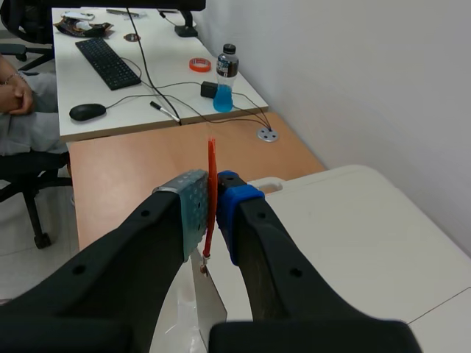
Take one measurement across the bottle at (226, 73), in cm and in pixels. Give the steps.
True size ≈ 22.8 cm
Endpoints: (221, 112), (230, 44)
Size in pixels = √((230 - 221)² + (112 - 44)²) = 69 px
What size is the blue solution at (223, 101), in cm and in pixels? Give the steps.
True size ≈ 9.3 cm
Endpoints: (223, 84), (223, 112)
Size in pixels = 112 - 84 = 28 px
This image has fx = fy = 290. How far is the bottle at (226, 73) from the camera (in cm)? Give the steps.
Depth = focal length × true size / size in pixels = 290 × 22.8 / 69 = 95.8 cm
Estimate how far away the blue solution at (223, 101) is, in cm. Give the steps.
Depth = focal length × true size / size in pixels = 290 × 9.3 / 28 = 96.3 cm
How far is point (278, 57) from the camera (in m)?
0.98
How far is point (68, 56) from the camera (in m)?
1.13
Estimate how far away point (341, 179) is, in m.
0.54
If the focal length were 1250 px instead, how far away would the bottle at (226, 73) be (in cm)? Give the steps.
Depth = focal length × true size / size in pixels = 1250 × 22.8 / 69 = 413.0 cm
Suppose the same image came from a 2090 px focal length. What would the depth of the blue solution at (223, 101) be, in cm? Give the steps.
Depth = focal length × true size / size in pixels = 2090 × 9.3 / 28 = 694.2 cm
